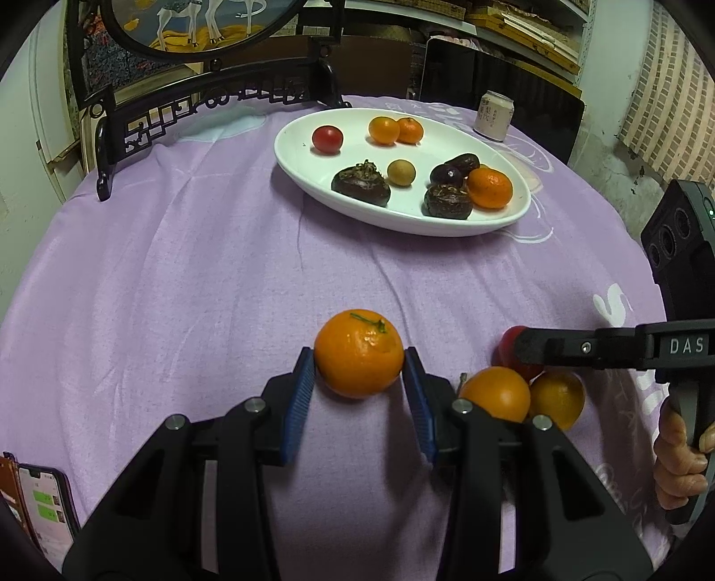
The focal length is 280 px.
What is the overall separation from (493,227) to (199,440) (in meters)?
0.206

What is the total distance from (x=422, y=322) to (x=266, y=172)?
0.207 metres

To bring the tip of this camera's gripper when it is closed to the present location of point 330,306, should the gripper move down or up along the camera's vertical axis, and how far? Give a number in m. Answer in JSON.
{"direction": "up", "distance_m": 0.021}

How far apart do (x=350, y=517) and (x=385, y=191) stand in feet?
0.683

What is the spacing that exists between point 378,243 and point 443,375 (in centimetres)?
10.2

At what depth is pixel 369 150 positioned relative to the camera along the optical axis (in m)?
0.287

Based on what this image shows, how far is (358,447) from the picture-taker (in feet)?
0.367

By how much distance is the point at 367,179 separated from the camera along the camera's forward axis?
0.193m

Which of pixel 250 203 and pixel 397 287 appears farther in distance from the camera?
pixel 250 203

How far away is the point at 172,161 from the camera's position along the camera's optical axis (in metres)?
0.263

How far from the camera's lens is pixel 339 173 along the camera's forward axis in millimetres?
198

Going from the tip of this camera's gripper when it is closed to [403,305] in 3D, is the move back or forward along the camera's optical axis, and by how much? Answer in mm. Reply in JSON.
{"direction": "forward", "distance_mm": 34}

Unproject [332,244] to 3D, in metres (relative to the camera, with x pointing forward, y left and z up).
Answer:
(0.191, 0.018, 0.027)

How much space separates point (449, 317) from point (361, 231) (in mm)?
89

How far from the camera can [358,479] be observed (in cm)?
10.2

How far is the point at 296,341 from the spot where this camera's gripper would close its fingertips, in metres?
0.035

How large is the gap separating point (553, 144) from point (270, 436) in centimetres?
174.7

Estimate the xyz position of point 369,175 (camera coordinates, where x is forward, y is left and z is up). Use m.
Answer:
(0.194, -0.009, 0.080)

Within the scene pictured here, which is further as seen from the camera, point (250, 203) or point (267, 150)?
point (267, 150)

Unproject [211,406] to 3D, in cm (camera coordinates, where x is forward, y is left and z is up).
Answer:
(11.4, 7.3, -6.2)

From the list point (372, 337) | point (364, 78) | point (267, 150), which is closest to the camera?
point (372, 337)

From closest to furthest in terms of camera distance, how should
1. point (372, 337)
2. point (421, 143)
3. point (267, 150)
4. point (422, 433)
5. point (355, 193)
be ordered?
point (422, 433) → point (372, 337) → point (355, 193) → point (267, 150) → point (421, 143)

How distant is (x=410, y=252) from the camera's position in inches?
7.65

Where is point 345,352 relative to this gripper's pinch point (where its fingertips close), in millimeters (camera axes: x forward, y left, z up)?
(-24, 5, 7)

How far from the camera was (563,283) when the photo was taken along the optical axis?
7.77 inches

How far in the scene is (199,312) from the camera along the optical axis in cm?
14.6

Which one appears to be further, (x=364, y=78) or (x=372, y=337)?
(x=364, y=78)
